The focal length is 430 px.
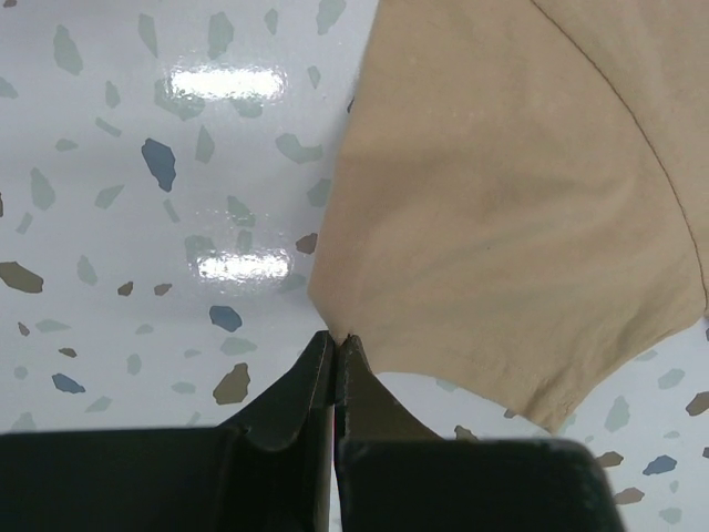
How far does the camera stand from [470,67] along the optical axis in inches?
6.87

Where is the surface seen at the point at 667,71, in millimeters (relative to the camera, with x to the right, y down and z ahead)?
(128, -83, 178)

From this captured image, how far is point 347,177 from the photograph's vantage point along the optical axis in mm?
185

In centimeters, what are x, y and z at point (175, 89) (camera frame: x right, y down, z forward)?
(-7.5, -7.2, 17.2)

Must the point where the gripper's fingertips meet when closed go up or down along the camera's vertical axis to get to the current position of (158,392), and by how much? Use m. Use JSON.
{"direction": "down", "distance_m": 0.037}

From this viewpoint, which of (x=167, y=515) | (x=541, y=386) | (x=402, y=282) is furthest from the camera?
(x=541, y=386)

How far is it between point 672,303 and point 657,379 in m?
0.044

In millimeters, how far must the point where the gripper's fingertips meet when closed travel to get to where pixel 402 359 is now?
69

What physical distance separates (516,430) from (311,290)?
132 millimetres

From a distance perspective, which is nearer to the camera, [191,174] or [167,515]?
[167,515]

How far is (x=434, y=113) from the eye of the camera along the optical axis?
0.179m

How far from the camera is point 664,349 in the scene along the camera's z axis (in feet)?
0.712

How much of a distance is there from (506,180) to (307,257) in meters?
0.094

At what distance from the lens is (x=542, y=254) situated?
0.194 metres

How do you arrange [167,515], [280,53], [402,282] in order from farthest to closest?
[402,282] → [280,53] → [167,515]

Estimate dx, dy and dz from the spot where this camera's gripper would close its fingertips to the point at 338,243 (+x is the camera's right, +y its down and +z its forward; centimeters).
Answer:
(-0.2, -3.6, 4.3)

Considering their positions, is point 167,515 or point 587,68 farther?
point 587,68

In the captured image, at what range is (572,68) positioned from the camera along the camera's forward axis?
0.176 meters

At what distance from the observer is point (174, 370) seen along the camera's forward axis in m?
0.209

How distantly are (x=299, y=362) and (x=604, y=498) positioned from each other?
8.8 centimetres

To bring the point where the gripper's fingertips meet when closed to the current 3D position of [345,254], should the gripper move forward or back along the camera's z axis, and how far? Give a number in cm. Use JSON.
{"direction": "forward", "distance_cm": 4.4}

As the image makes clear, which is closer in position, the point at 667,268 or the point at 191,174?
the point at 191,174

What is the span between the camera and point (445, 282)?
195 mm

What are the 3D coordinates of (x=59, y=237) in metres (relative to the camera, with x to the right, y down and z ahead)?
(-0.133, -0.014, 0.187)

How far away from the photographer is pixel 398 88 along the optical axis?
17.6cm
